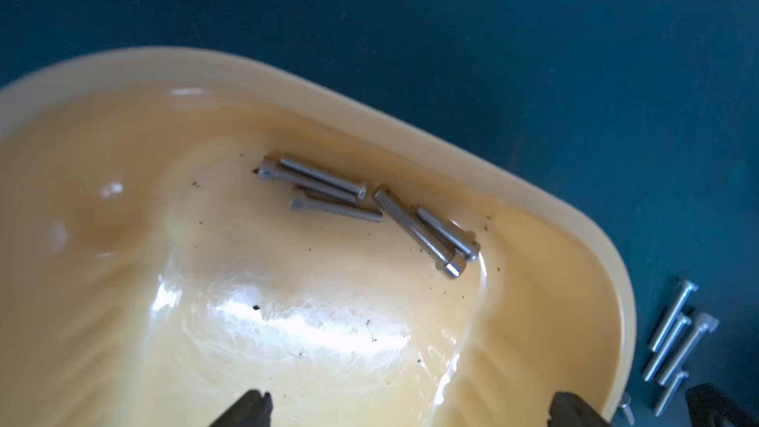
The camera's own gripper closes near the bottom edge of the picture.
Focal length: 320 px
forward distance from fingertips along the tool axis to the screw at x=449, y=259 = 5.7 cm
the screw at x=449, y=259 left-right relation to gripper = right
